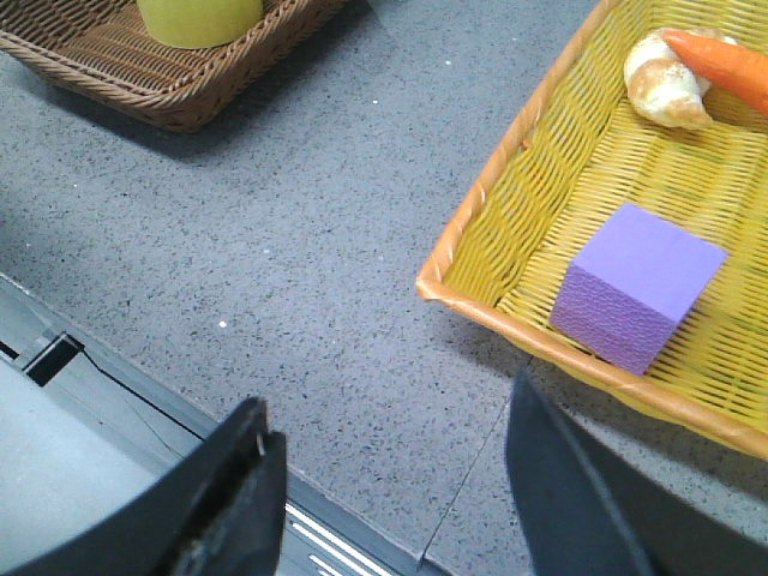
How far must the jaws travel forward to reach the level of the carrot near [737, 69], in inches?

13.4 in.

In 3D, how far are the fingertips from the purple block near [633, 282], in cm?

22.5 cm.

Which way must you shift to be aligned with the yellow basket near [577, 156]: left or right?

Right.

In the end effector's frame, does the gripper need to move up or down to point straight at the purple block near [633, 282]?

Down.

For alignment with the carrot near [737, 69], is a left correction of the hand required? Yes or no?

No.

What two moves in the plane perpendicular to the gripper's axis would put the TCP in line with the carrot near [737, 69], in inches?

Right by 9.5 in, up by 2.3 in.

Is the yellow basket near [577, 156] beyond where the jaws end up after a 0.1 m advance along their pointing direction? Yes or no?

Yes.

